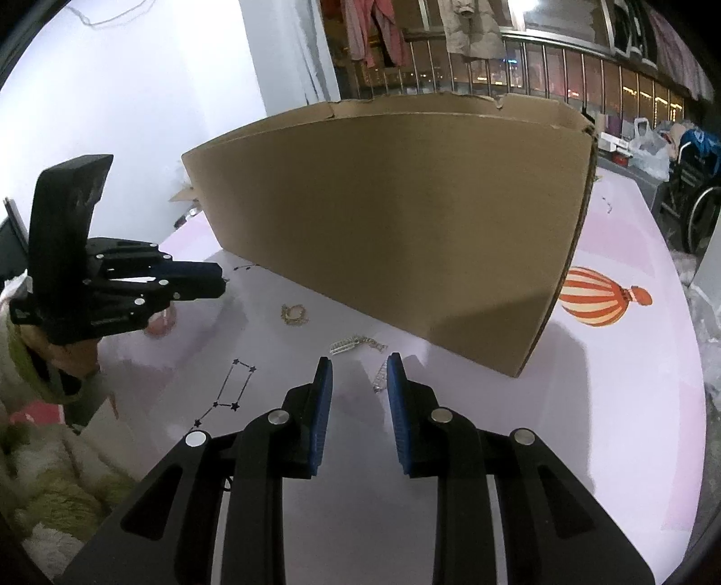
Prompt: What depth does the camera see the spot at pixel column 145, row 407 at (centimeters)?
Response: Maybe 14 cm.

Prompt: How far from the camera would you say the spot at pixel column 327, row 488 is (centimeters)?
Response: It's roughly 10 cm from the lens.

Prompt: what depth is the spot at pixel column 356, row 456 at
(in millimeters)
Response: 108 mm from the camera.

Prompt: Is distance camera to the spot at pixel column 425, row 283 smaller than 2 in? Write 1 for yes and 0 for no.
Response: 0

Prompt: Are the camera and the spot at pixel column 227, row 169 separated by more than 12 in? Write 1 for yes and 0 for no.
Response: 0

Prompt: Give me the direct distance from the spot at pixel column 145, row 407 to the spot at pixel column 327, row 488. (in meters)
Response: 0.14 m

